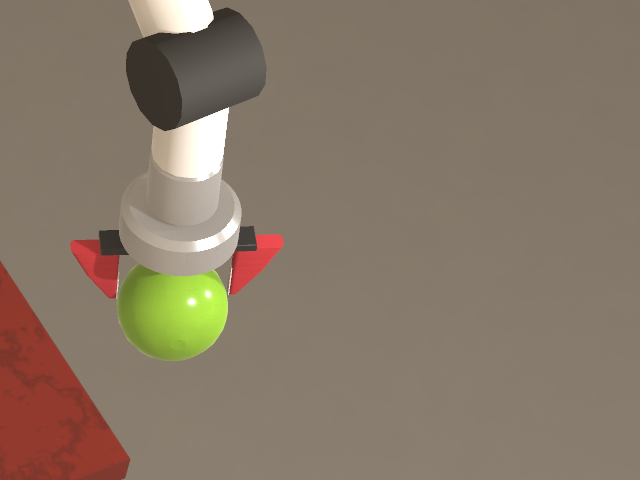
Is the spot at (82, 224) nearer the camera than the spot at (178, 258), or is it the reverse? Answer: spot at (178, 258)
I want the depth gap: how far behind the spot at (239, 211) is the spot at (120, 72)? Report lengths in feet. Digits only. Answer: 5.6
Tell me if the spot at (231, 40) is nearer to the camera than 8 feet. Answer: yes
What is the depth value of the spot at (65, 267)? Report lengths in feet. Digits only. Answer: 10.2
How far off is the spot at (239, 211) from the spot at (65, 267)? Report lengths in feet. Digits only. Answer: 4.9
